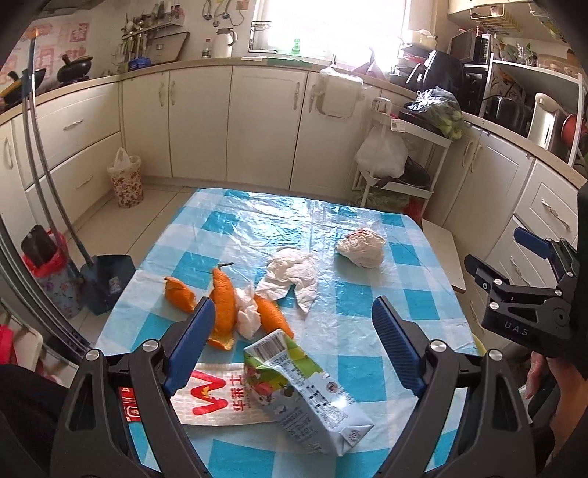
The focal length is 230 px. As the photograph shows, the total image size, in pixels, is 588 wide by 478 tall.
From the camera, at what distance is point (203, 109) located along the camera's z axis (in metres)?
0.98

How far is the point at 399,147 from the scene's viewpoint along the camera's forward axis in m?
0.82

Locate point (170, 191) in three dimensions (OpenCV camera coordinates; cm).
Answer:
(-76.2, -29.5, 124.8)

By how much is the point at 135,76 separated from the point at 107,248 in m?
0.98

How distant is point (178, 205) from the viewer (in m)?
1.15

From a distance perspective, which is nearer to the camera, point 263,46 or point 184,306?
point 184,306

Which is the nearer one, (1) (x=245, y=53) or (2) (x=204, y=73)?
(2) (x=204, y=73)

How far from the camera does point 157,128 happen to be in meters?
1.03

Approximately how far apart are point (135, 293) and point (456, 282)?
32.17 inches

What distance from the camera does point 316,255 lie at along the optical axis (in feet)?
1.14

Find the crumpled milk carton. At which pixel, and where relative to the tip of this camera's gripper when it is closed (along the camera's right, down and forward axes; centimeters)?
(305, 390), offset (1.1, 9.0, 2.6)

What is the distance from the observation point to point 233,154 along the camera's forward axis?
3.743 feet

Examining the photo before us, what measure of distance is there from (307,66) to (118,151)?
1.06m

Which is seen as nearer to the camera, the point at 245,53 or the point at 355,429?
the point at 355,429

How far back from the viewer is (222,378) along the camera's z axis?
0.18 m

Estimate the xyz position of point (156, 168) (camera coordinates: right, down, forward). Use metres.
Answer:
(-0.856, -0.443, 1.186)

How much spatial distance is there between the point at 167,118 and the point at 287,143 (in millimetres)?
704

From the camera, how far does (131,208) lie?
107.2 cm
